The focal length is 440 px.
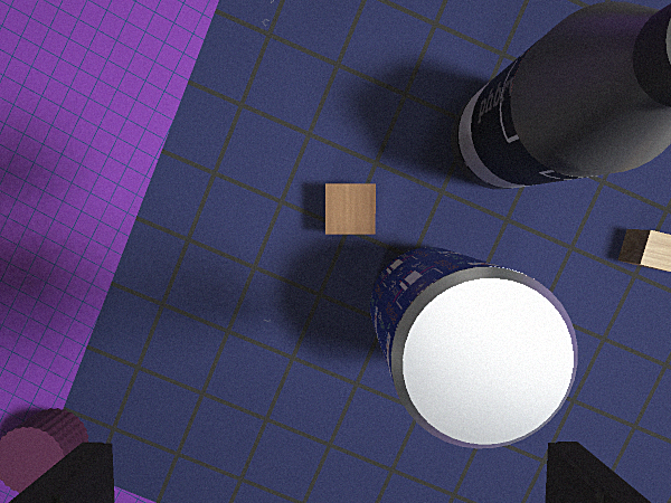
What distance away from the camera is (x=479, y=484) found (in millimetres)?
288

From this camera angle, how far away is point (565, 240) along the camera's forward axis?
0.28m

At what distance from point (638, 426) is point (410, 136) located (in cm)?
24.0

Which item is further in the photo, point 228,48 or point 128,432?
point 128,432

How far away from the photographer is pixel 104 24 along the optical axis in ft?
0.86

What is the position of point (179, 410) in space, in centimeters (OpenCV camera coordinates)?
(-10.2, 10.4, 28.4)

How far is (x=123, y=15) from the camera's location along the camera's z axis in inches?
10.35

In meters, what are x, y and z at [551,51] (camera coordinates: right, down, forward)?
(0.077, -0.071, 0.156)

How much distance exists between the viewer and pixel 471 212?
0.27 metres

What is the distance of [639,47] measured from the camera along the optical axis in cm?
12.6

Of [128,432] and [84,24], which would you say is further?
[128,432]

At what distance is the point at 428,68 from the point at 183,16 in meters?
0.15

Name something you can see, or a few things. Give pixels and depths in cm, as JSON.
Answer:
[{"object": "cap", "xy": [37, 446], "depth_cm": 25.9}, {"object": "bottle", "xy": [583, 98], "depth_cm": 14.6}, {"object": "block", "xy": [651, 249], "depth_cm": 25.5}, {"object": "cube", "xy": [350, 208], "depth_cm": 24.5}, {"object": "can", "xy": [473, 347], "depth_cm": 16.8}]

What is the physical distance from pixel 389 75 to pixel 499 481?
0.889ft

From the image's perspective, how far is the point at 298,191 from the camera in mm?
272

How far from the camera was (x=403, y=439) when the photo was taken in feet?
0.94

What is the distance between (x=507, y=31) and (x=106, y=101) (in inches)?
9.70
